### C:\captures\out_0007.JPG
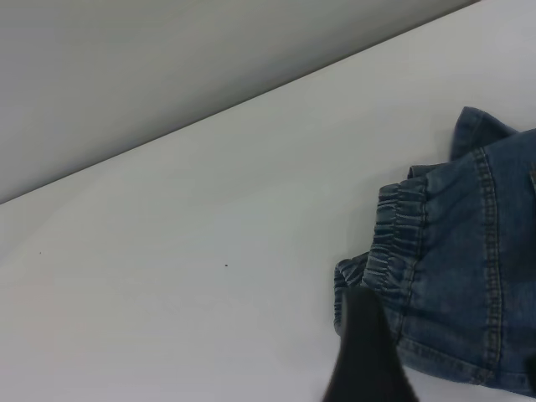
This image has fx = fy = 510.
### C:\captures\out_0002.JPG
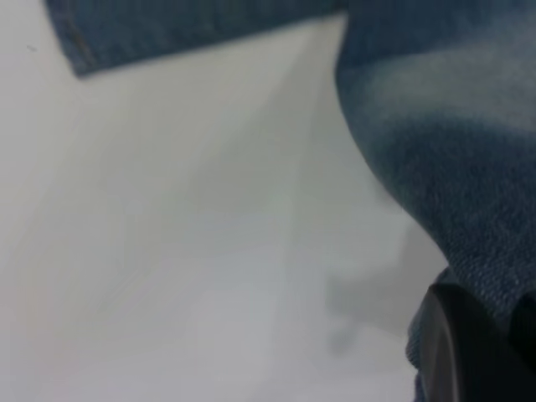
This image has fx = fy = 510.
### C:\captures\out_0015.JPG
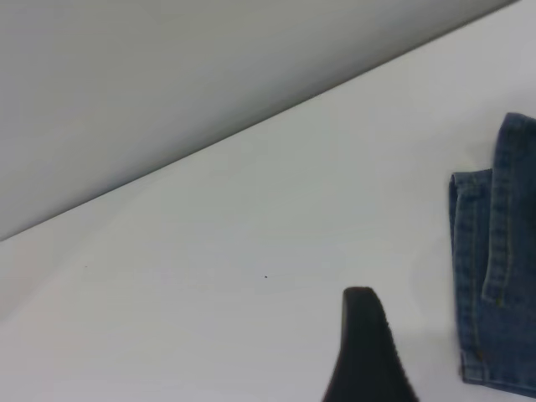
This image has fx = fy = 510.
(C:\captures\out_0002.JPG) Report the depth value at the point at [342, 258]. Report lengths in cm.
~31.8 cm.
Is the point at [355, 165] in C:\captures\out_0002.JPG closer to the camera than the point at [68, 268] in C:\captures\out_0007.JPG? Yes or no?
Yes.
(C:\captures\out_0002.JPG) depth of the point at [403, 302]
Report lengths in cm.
~30.4 cm.
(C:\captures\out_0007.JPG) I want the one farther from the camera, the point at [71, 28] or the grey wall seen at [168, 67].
The grey wall seen at [168, 67].
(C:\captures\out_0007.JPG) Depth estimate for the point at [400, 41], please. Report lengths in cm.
~51.9 cm.
